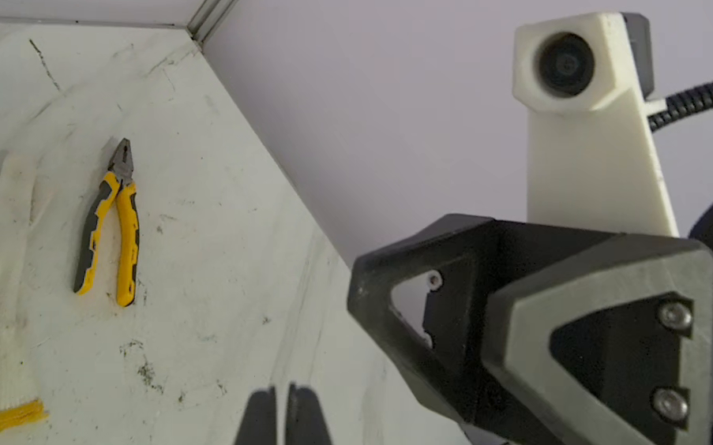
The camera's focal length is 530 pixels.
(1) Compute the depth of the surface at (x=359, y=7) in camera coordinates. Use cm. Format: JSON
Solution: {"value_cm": 72.1}
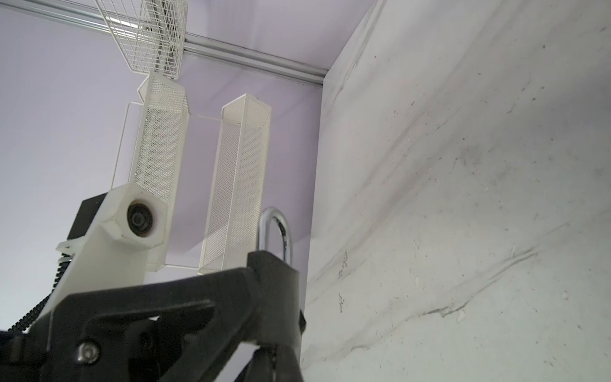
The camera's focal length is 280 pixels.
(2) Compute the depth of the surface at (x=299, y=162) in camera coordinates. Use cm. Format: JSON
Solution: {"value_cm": 69.8}
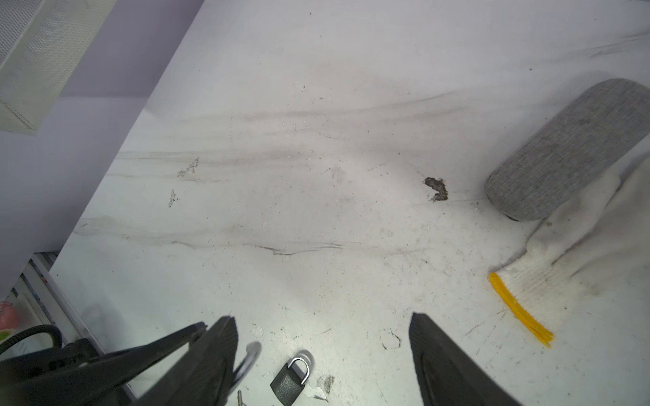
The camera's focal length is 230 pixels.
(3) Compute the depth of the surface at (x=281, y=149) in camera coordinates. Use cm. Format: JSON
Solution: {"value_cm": 33.7}
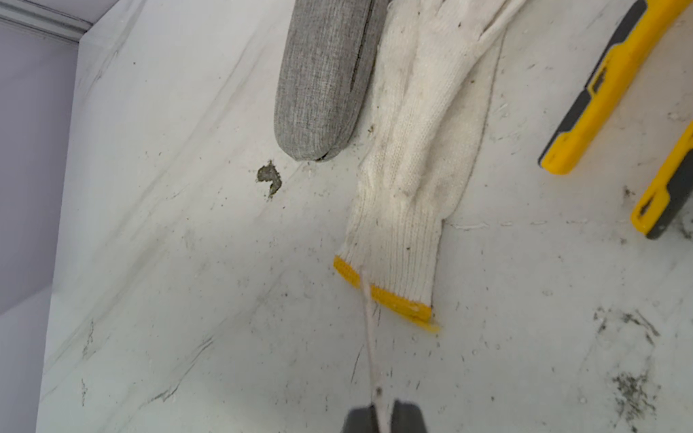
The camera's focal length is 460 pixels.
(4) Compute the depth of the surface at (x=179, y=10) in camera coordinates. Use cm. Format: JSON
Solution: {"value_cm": 47.9}
